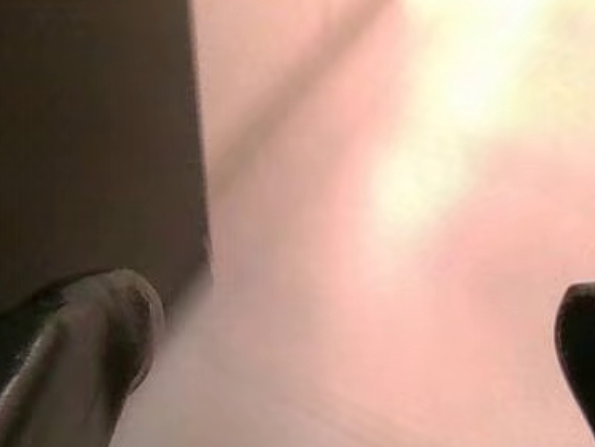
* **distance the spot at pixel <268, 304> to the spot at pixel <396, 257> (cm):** 20
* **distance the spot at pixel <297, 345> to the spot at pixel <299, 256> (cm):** 14
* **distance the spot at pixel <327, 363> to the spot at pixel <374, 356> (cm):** 6
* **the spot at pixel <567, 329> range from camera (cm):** 10
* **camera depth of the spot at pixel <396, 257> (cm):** 93
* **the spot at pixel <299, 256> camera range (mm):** 926
